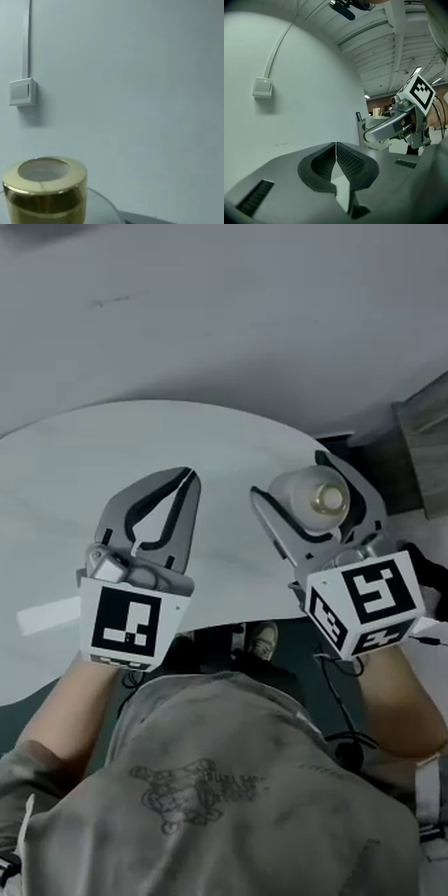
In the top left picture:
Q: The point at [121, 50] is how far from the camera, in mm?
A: 449
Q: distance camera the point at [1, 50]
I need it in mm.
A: 436
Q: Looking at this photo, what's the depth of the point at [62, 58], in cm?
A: 43.7
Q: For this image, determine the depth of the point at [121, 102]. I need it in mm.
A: 423
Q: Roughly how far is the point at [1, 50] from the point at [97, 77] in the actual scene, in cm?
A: 42.1
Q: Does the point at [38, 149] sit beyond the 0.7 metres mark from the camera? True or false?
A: false
